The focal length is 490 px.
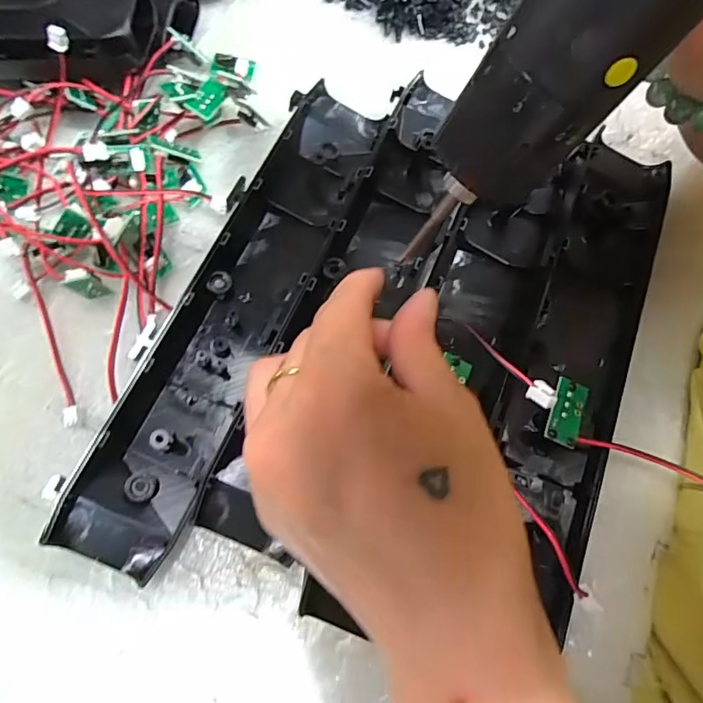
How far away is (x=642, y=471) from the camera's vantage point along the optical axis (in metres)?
0.23

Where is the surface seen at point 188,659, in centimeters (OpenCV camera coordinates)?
(-9.3, 17.5, 27.7)

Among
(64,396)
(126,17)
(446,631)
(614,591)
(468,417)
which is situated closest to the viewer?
(446,631)

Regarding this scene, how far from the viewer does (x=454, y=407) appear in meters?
0.14

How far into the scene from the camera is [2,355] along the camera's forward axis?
0.838 ft

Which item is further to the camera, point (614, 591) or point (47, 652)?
point (47, 652)

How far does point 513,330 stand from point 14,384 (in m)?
0.26

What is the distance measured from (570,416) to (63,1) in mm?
347

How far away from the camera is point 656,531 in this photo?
0.733 ft

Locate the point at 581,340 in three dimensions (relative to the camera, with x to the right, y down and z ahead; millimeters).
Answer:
(117, -6, 249)

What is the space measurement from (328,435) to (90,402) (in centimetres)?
17.6

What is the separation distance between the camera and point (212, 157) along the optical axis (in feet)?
0.98

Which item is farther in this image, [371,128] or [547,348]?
[371,128]

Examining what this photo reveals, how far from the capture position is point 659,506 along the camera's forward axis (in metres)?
0.23

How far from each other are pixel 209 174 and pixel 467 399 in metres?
0.22

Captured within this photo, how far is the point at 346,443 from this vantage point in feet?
0.40

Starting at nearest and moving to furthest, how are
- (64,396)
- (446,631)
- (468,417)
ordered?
(446,631) → (468,417) → (64,396)

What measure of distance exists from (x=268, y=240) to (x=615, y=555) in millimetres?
233

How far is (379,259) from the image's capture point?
0.881 feet

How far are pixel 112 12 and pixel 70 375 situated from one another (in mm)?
203

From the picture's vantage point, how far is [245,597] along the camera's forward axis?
21.3 cm

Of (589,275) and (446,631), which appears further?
(589,275)

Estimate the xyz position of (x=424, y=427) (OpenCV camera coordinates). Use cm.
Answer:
(1.9, 2.0, 12.8)
